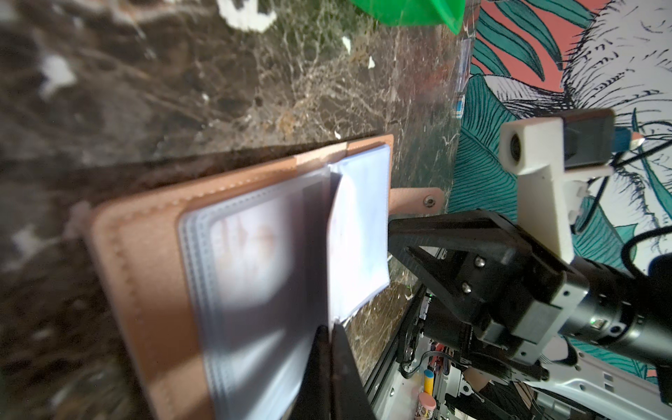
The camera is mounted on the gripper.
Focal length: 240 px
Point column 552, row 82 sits 47.7 cm from the camera.
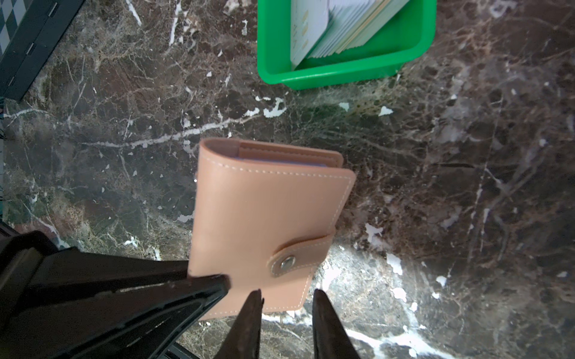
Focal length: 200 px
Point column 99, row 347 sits 8.5 cm from the camera.
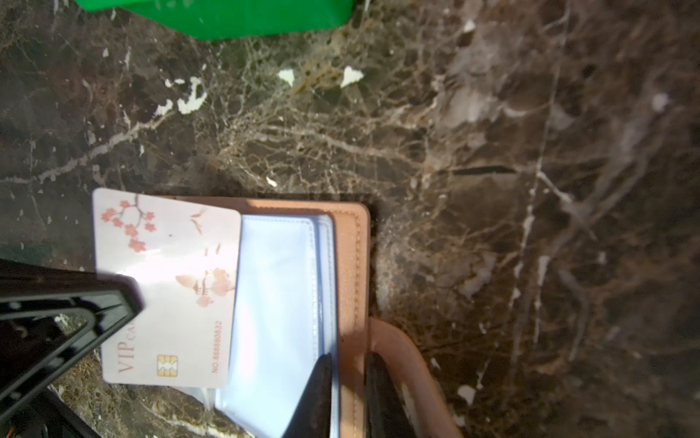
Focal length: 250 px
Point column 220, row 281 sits 10.8 cm from the camera.
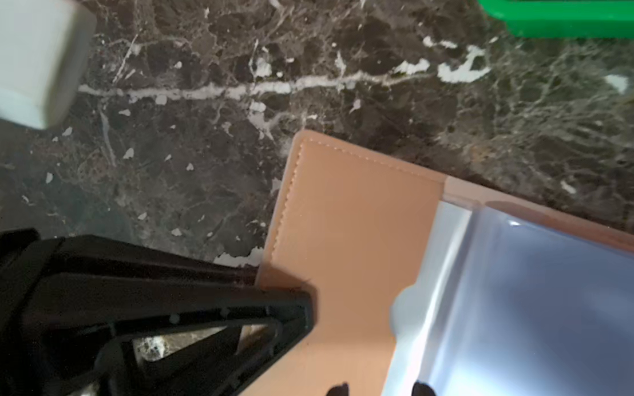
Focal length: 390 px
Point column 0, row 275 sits 12.3 cm from the camera.
